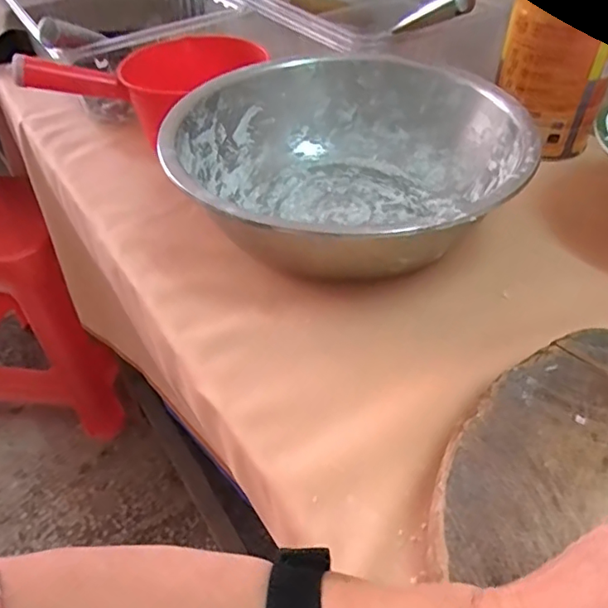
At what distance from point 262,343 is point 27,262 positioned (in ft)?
2.220

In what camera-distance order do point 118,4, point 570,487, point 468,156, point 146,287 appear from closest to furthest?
1. point 570,487
2. point 146,287
3. point 468,156
4. point 118,4

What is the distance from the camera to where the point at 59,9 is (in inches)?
38.08

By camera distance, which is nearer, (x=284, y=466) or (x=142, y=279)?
(x=284, y=466)

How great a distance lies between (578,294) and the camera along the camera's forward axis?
492 millimetres

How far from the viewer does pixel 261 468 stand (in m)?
0.373

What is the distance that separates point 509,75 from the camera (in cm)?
63.2

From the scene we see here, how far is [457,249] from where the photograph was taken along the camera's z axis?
0.508 m

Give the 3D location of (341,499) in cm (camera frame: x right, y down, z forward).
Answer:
(2.4, 12.6, 34.9)

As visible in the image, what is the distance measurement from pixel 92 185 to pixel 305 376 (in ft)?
1.233

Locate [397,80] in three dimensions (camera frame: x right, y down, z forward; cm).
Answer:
(10.8, -25.8, 62.5)

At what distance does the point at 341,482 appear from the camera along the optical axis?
0.357 m

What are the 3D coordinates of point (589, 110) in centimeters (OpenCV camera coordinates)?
(33.2, -22.5, 62.9)

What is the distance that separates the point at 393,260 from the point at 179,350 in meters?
0.194

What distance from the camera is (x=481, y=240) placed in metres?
0.516

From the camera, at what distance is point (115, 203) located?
1.974ft

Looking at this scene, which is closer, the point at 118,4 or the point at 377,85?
the point at 377,85

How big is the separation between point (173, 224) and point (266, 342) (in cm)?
18.6

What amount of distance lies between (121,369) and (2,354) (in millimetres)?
442

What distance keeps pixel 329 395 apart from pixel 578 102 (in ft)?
1.512

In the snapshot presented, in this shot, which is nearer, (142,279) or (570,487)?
(570,487)

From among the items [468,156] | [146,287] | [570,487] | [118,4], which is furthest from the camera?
[118,4]

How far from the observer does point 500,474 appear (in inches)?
12.60
